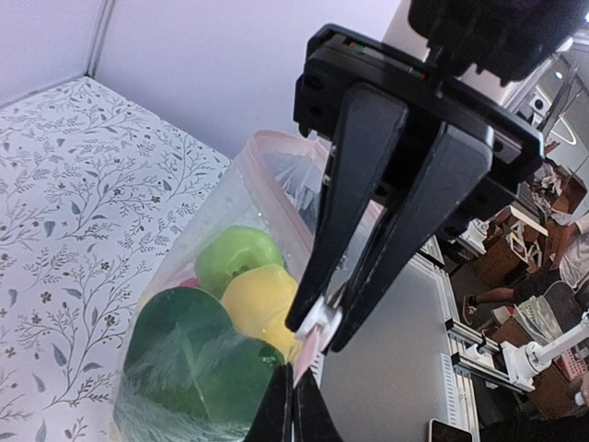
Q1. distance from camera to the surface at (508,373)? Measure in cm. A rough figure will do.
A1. 69 cm.

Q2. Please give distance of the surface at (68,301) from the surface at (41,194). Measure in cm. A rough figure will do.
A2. 21 cm.

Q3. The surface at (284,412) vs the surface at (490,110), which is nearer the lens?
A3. The surface at (284,412).

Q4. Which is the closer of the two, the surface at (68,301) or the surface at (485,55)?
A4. The surface at (485,55).

